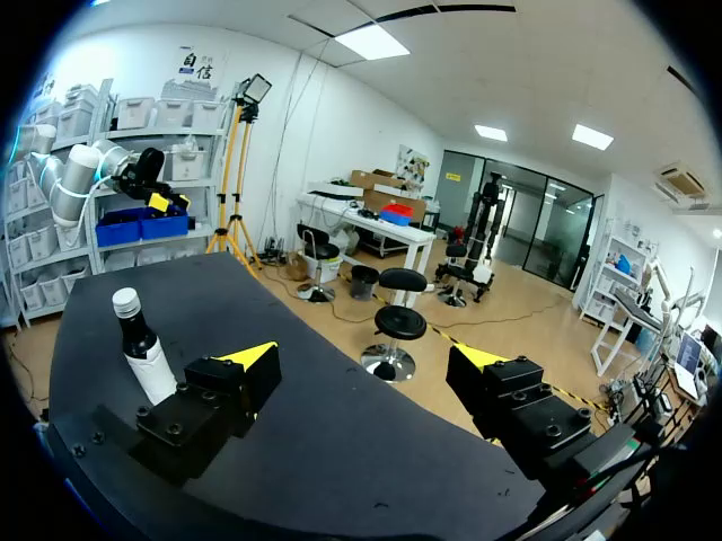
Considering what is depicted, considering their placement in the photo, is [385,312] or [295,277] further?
[295,277]

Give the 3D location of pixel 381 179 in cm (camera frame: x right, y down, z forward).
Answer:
(19.7, -124.6, 311.7)

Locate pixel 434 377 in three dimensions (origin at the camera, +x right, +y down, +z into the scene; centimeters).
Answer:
(44.0, 70.0, 140.0)

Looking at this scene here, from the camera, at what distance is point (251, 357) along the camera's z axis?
0.276 feet

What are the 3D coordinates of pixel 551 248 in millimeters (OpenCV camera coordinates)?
(3689, -432, 3725)

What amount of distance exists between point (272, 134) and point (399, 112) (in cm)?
222.4

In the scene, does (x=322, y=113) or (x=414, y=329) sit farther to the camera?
(x=322, y=113)

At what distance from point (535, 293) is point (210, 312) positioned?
4.073 metres

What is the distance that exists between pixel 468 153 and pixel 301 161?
371.5cm

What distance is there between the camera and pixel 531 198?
12.315 feet

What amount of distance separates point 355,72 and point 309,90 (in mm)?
688

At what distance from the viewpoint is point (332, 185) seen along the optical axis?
7.094 feet

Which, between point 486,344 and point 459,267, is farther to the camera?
point 459,267

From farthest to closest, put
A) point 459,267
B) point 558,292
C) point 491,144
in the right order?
point 491,144, point 558,292, point 459,267

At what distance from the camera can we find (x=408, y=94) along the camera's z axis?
2.615m

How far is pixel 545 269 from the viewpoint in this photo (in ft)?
12.795

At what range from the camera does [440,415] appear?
1111 mm

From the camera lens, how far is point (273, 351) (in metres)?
0.099

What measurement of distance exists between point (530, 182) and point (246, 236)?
4.918 metres

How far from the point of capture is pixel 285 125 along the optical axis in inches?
81.48

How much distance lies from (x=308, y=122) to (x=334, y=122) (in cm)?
38.0

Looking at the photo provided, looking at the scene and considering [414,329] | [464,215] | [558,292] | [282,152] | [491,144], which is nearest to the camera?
[414,329]

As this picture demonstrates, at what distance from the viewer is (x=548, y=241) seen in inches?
146.73
